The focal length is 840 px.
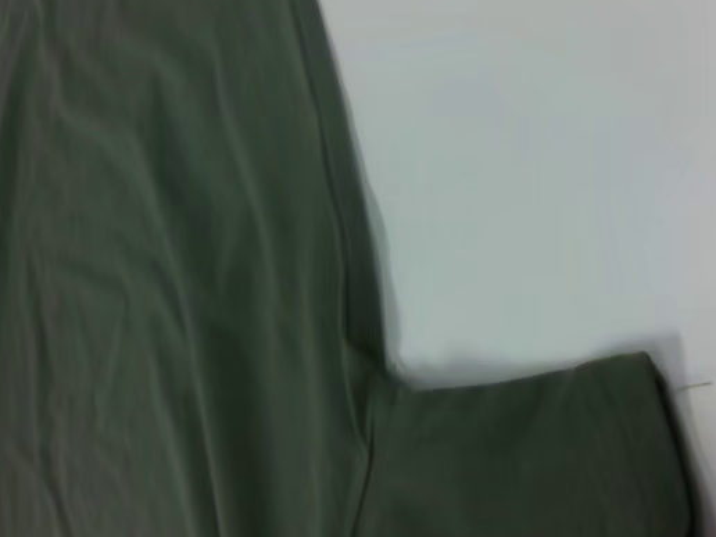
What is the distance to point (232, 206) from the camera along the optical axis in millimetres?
349

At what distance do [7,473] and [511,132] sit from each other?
1.214 feet

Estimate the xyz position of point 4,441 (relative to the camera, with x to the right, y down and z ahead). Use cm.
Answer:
(-20.0, 9.9, 49.1)

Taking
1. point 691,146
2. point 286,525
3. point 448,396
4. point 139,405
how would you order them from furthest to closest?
point 139,405, point 286,525, point 448,396, point 691,146

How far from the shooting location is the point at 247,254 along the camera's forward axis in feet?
1.105

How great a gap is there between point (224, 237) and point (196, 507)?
0.109 metres

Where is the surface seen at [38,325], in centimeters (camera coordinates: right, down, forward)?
(-17.6, 3.2, 47.7)

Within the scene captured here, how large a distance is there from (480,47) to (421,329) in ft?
0.296

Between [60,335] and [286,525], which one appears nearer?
[286,525]

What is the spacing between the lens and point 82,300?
0.440 metres

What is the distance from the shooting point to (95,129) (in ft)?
1.486

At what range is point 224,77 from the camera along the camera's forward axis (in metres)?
0.366

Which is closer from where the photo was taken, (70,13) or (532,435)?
(532,435)

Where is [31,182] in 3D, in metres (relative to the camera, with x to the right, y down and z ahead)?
(-0.191, -0.050, 0.507)

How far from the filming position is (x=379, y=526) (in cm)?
26.3

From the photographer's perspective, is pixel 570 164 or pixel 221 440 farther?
pixel 221 440

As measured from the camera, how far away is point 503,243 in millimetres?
246

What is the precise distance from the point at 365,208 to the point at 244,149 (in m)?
0.079

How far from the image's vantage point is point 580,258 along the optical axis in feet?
0.743

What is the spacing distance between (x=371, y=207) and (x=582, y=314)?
0.305 ft

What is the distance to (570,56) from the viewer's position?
0.776ft

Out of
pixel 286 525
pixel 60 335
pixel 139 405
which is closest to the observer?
pixel 286 525

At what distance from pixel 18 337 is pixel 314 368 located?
26.5cm
